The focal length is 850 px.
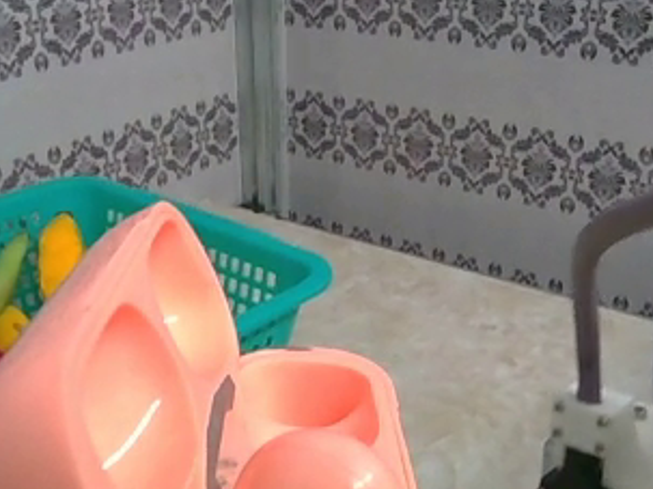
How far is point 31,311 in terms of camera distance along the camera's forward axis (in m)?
0.56

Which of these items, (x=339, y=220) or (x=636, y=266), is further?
(x=339, y=220)

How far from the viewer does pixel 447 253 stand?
2.730 feet

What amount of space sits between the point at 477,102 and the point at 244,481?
2.380ft

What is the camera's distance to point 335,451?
6.4 centimetres

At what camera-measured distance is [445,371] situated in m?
0.58

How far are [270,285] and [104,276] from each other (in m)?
0.47

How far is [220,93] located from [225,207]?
0.374ft

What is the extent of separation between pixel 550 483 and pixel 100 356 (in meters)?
0.24

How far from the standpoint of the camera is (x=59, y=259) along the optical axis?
0.54m

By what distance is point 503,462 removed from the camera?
49.1 cm

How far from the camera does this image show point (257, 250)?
1.698ft

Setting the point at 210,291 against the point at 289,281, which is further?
the point at 289,281

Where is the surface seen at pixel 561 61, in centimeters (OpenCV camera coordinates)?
(19.2, -14.9, 70.6)

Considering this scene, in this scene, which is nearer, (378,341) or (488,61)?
(378,341)

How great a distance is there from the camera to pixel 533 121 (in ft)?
2.42

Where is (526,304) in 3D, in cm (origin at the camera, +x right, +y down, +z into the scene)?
(15.7, 4.8, 67.1)

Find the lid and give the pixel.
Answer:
(91, 410)
